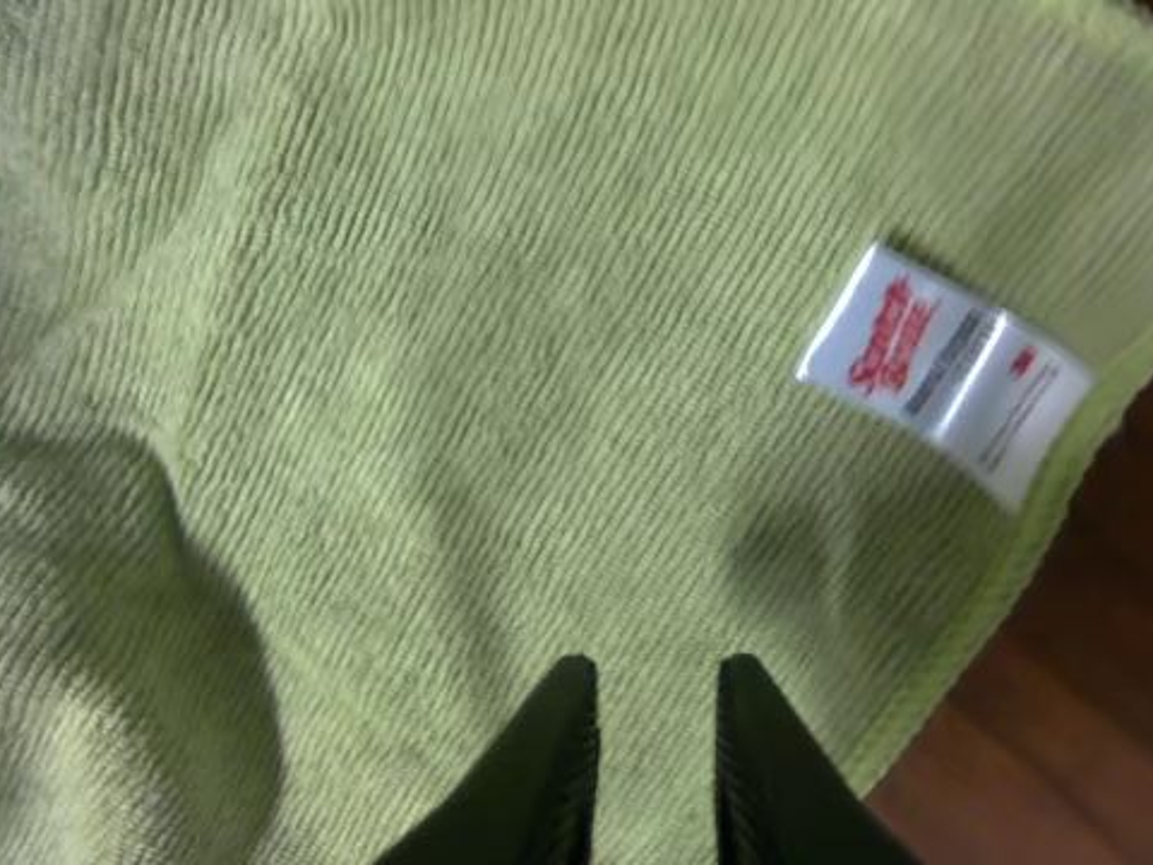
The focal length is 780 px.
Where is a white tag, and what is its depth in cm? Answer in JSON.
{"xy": [926, 356], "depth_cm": 11.7}
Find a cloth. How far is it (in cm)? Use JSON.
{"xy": [368, 267], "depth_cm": 13.2}
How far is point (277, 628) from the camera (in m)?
0.144
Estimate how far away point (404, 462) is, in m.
0.135
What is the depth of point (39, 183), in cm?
13.8
